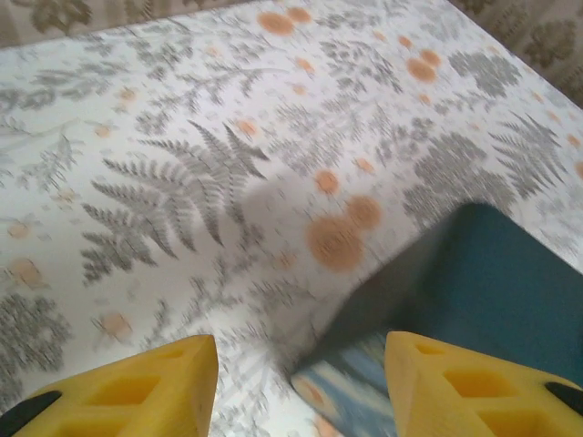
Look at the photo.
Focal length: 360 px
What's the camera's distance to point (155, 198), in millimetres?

It's about 242 millimetres away.

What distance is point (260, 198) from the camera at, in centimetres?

Close to 26.6 centimetres.

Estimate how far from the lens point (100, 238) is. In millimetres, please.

Its depth is about 218 millimetres.

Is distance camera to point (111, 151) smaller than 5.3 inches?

nope

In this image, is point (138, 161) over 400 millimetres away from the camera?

nope

